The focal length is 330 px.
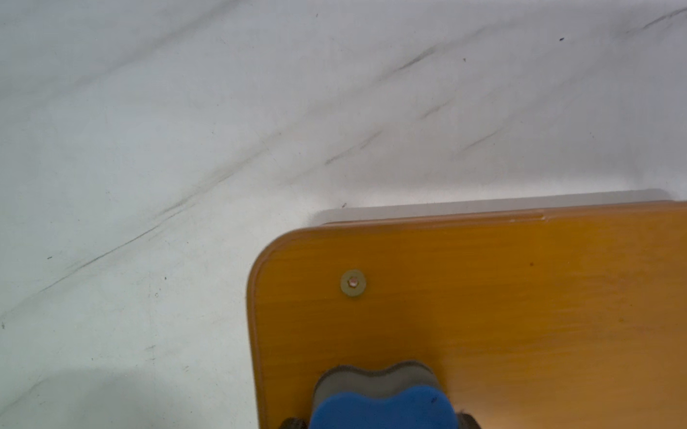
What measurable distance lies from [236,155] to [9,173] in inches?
5.65

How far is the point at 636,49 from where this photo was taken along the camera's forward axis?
0.241 metres

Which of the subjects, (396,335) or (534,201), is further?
(534,201)

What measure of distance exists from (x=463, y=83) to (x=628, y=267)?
7.00 inches

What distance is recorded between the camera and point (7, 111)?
9.25 inches

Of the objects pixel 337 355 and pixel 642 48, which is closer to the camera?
pixel 337 355

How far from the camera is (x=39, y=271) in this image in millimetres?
234

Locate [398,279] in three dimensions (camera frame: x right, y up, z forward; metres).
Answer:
(0.017, -0.018, 0.094)

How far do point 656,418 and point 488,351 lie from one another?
64 millimetres

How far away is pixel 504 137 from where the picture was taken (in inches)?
9.40

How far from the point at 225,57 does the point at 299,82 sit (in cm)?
5.1

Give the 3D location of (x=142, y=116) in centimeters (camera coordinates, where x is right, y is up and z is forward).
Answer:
(-13.2, 6.0, 23.6)

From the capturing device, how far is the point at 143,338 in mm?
234

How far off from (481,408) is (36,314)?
285 millimetres

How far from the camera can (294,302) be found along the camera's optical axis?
0.094 m

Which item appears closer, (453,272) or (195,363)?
(453,272)

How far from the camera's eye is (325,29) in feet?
0.783

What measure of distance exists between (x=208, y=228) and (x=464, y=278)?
0.192 m

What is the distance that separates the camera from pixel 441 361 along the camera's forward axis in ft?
0.307

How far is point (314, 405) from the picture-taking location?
81 millimetres

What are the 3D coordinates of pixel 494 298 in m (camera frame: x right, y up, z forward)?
(0.046, -0.024, 0.094)
